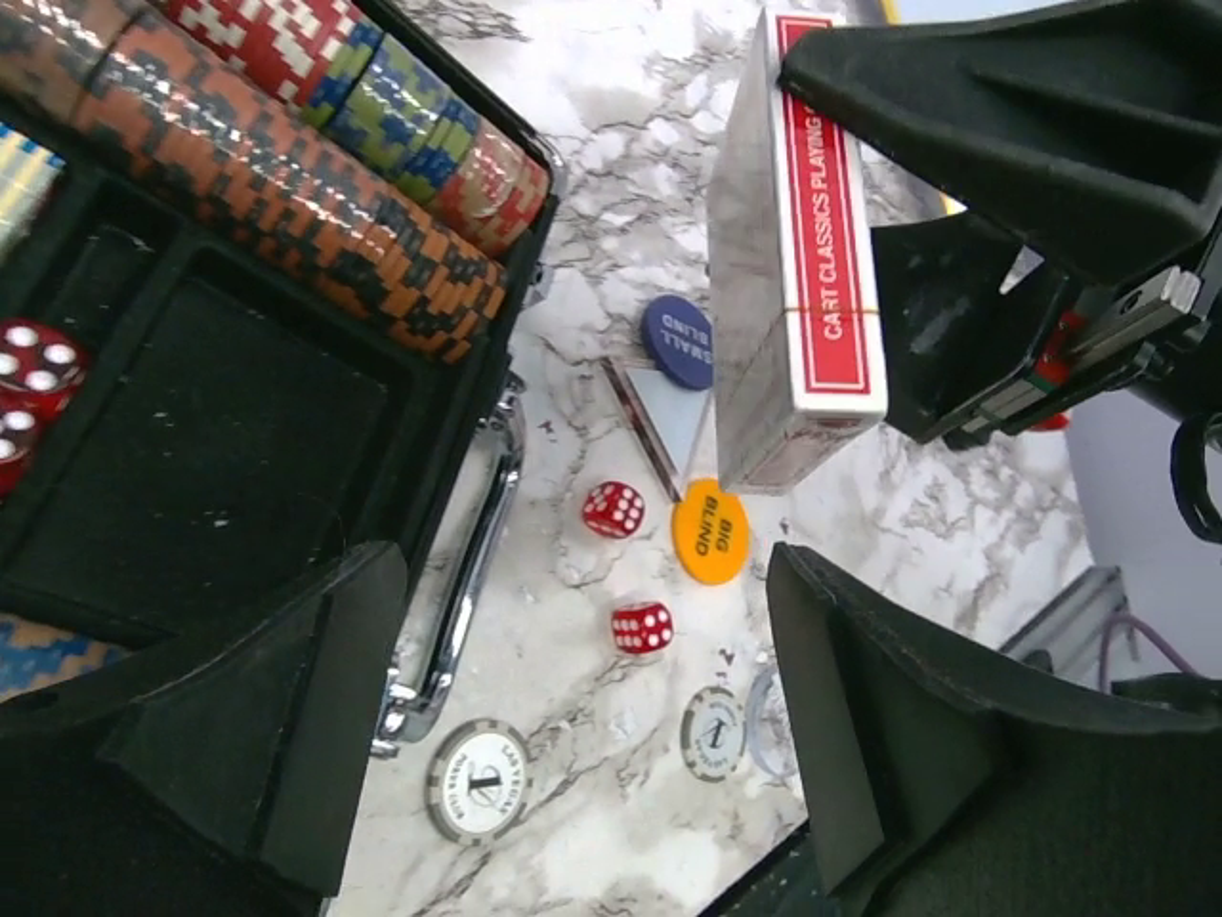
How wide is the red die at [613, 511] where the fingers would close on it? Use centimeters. 2.3
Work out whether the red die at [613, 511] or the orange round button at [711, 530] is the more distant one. orange round button
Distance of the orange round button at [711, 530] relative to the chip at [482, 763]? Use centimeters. 14.6
